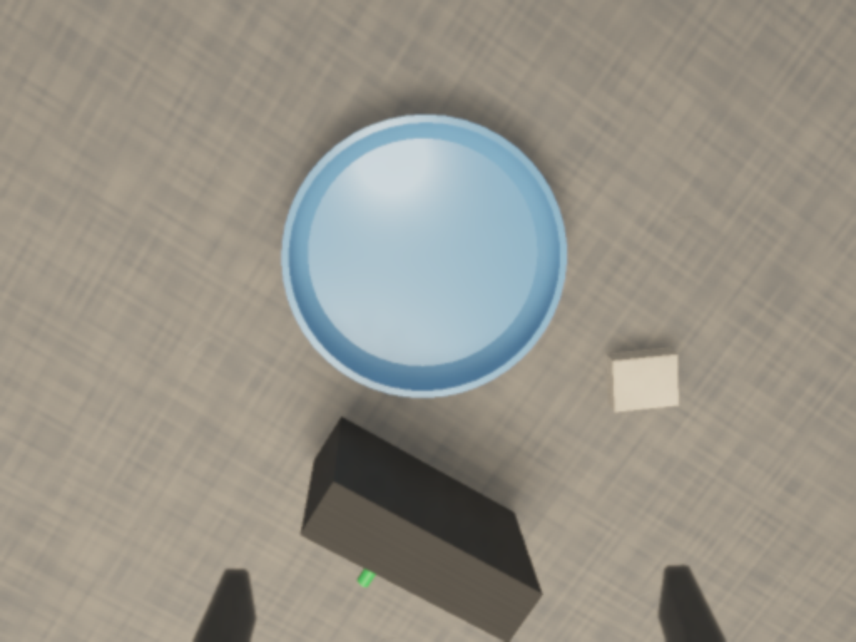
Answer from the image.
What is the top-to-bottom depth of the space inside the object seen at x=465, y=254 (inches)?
about 0.7 inches
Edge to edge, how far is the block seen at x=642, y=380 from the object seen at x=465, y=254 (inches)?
about 1.6 inches
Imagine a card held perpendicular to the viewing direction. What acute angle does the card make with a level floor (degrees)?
about 14 degrees
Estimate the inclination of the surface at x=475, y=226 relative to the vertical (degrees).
about 90 degrees
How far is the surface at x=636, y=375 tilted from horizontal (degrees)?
about 0 degrees
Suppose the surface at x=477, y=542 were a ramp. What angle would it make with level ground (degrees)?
about 90 degrees
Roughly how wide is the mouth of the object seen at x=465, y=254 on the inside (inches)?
about 5.0 inches
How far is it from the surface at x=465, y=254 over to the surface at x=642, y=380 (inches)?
about 4.3 inches
